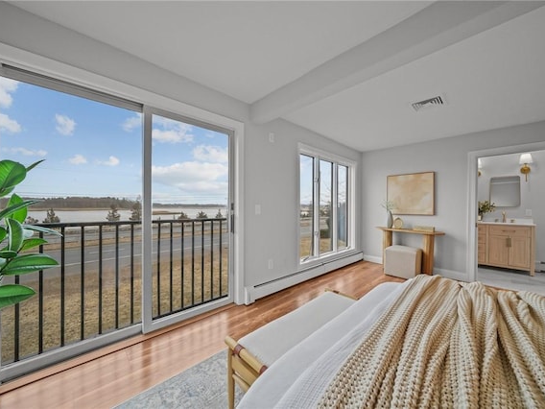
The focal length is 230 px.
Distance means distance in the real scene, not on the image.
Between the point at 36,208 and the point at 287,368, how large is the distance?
2.02 metres

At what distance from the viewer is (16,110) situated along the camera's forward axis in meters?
1.59

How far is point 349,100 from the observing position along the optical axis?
2562mm

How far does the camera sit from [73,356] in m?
1.76

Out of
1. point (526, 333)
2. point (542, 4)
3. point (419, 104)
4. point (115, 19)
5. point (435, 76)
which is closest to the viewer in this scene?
point (526, 333)

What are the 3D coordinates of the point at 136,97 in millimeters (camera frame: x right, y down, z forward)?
(-1139, -905, 1946)

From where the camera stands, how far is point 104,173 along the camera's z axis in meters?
1.96

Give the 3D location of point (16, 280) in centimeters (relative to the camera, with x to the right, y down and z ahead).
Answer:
(-187, 56, 172)

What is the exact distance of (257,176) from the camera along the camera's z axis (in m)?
2.84

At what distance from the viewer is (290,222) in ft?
10.7

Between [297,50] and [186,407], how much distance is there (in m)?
2.56

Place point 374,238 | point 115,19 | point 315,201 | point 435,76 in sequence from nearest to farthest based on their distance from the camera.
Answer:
point 115,19 < point 435,76 < point 315,201 < point 374,238

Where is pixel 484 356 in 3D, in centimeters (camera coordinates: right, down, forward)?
(79, 56, 82)

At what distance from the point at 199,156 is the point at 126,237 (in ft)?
3.47

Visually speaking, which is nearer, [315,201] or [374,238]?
[315,201]

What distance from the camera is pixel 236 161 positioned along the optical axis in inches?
104

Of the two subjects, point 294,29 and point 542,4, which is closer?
point 542,4

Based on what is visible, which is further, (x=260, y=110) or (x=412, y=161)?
(x=412, y=161)

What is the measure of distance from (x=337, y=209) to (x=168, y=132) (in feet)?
10.5

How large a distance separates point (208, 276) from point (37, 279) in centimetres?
148

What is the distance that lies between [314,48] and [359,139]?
8.21ft

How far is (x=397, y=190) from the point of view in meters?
4.27

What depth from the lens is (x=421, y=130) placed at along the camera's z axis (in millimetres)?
3422
